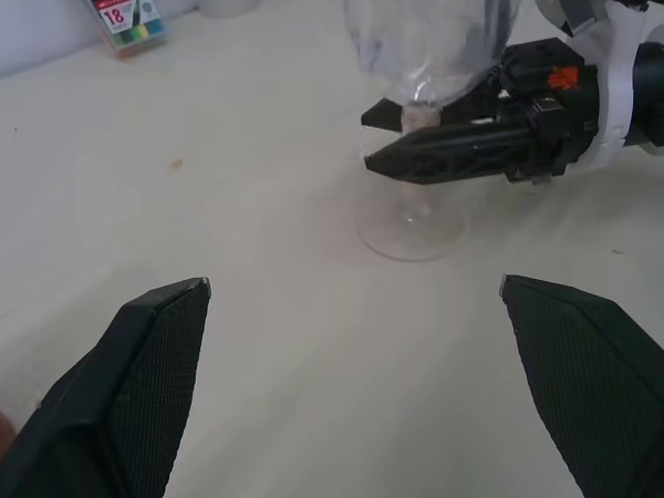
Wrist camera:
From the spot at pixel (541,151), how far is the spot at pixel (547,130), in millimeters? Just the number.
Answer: 12
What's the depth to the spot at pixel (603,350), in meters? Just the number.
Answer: 0.069
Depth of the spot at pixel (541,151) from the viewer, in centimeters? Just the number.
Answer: 20.0
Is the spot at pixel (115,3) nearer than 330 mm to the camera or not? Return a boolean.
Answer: False
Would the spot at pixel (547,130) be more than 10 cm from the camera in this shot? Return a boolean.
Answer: True
